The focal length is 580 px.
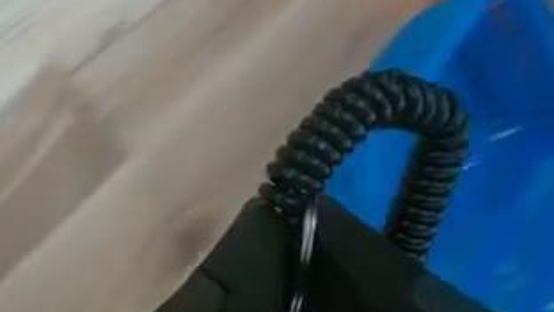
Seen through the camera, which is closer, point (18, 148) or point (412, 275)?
point (412, 275)

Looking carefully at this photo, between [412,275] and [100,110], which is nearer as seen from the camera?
[412,275]

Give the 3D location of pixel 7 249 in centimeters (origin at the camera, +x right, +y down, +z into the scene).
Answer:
(-7.6, 2.6, 16.0)

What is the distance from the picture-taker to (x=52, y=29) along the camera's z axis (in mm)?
173

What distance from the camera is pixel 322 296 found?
0.285 ft

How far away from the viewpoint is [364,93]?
0.106m

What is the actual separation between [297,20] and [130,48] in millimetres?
82

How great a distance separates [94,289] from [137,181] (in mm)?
36

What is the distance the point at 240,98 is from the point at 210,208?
0.044 meters

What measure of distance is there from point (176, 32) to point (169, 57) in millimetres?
10

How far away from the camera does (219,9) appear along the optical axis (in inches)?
8.55

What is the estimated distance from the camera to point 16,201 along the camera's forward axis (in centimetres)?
16.2

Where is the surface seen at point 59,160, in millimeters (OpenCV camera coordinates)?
(-66, 1, 172)

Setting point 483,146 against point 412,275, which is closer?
point 412,275

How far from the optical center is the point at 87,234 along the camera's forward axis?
17.5 cm

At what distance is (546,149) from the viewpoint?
29.6cm

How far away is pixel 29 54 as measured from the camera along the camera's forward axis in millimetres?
168
